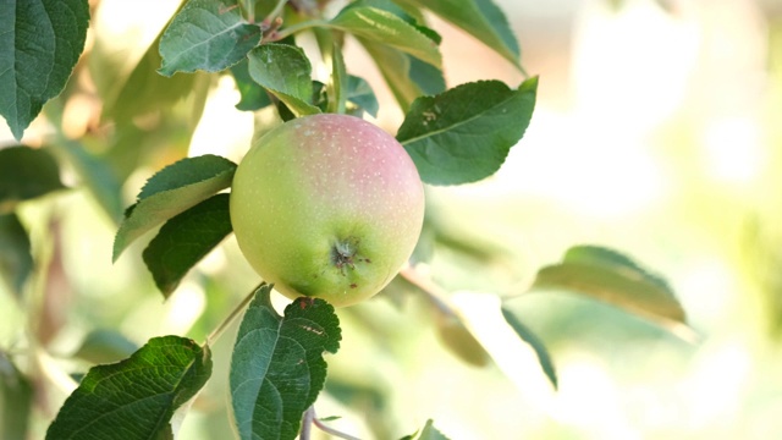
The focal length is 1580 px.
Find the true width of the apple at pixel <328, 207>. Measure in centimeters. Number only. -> 6.5
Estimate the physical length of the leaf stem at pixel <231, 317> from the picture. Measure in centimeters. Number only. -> 3.0
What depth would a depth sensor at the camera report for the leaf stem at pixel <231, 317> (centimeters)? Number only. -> 57.8
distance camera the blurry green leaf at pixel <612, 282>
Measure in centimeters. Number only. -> 71.9
